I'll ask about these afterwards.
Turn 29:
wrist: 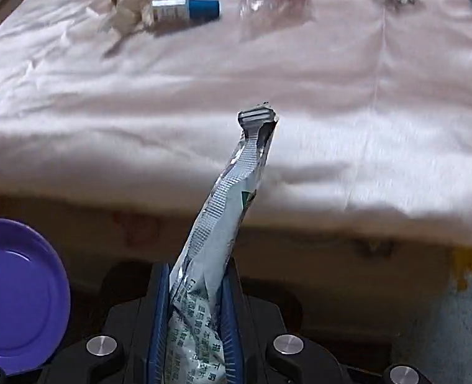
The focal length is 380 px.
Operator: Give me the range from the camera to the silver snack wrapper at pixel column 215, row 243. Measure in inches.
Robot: 4.5 inches.
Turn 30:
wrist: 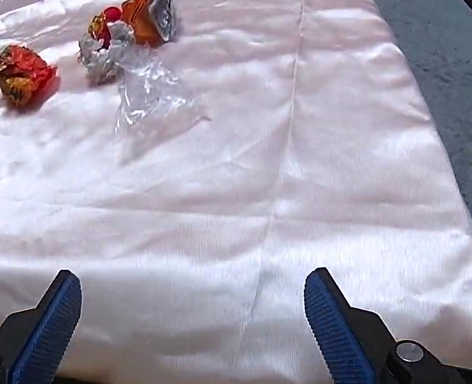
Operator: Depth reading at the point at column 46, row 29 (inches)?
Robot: 14.5 inches.
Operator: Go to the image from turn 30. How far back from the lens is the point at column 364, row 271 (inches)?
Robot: 6.6 inches.
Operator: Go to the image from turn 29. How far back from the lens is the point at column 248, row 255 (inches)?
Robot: 13.6 inches.
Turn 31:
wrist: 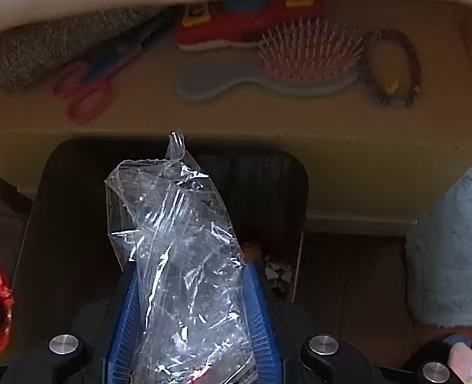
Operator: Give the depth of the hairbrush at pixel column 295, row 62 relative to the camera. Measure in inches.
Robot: 9.8 inches.
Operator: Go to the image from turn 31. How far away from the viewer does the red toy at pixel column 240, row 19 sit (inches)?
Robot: 9.9 inches.
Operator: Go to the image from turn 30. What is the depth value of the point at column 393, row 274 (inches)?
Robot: 6.4 inches.
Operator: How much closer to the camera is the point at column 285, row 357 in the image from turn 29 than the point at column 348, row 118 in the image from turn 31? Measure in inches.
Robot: 6.6 inches.
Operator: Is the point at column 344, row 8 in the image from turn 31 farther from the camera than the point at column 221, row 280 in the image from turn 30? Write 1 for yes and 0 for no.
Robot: 1
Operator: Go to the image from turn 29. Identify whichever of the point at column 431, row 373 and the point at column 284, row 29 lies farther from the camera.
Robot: The point at column 431, row 373.
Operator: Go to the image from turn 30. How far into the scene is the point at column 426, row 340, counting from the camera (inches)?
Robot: 5.7 inches.
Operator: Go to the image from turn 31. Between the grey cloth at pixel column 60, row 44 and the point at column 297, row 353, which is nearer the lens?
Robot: The point at column 297, row 353.
